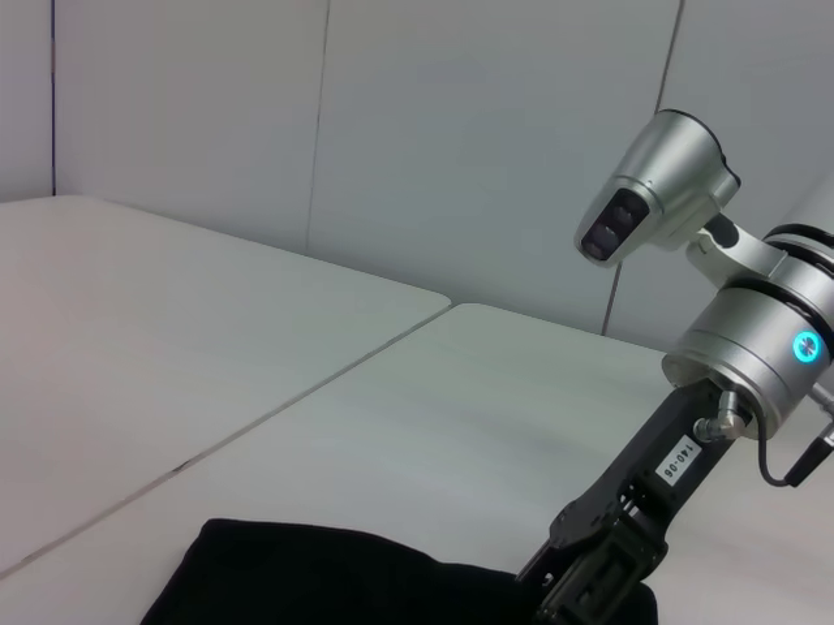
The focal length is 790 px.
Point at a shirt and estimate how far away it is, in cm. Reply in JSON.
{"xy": [300, 581], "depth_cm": 39.6}
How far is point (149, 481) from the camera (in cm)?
47.5
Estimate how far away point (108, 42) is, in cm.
101.0
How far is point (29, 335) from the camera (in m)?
0.642
